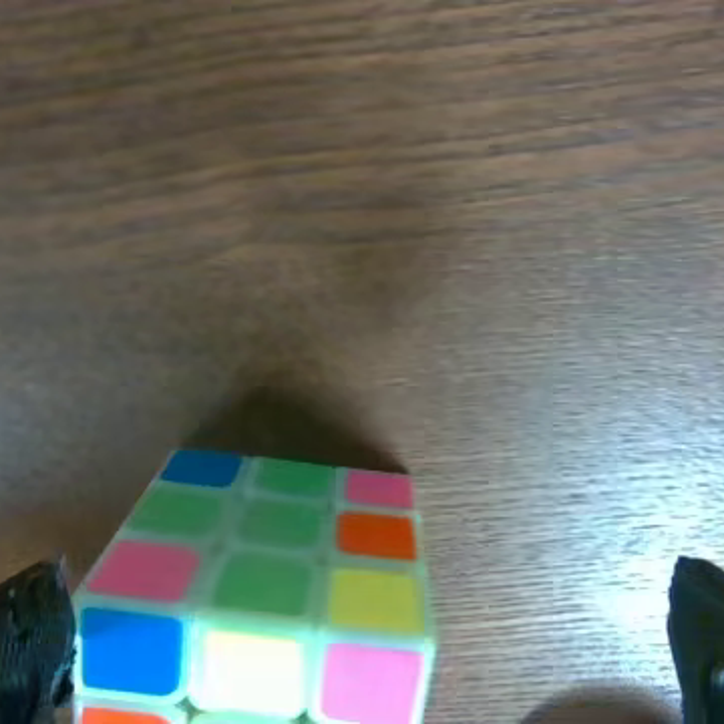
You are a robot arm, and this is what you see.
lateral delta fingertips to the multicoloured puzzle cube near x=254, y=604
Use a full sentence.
Measured sideways from the fingers, the position of the multicoloured puzzle cube near x=254, y=604 is 0.6in to the left.
